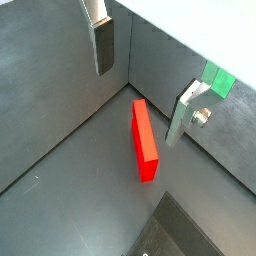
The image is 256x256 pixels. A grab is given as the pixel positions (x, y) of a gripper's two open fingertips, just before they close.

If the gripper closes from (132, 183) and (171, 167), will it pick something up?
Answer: No

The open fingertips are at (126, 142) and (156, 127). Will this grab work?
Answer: Yes

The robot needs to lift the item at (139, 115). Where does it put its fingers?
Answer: [[131, 141], [154, 137]]

